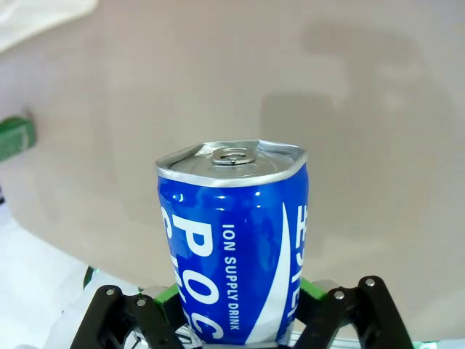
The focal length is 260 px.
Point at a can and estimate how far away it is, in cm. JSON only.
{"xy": [235, 195], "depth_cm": 7.5}
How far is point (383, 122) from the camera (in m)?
0.17
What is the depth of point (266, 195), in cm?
7.6
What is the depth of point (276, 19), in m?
0.16
